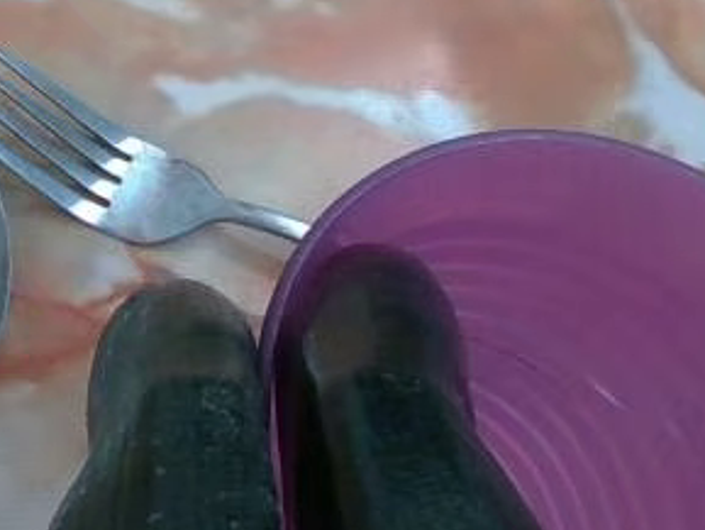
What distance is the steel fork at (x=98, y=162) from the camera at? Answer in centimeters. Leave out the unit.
20

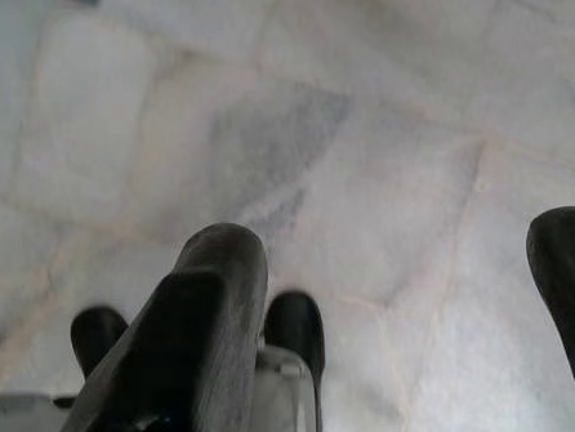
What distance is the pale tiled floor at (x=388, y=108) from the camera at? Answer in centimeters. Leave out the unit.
66

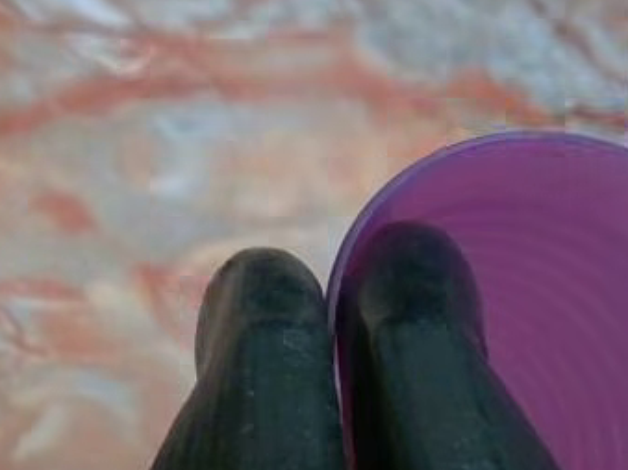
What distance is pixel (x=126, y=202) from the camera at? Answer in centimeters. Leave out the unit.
30

